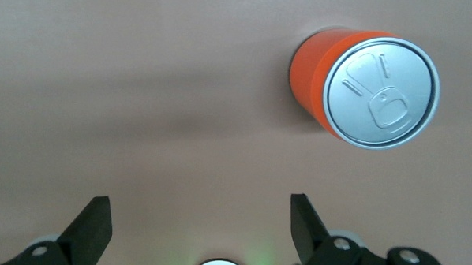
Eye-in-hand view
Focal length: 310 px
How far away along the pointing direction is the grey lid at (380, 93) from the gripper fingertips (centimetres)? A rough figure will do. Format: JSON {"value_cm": 27}
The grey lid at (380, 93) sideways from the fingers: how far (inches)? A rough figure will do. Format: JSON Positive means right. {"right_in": 9}
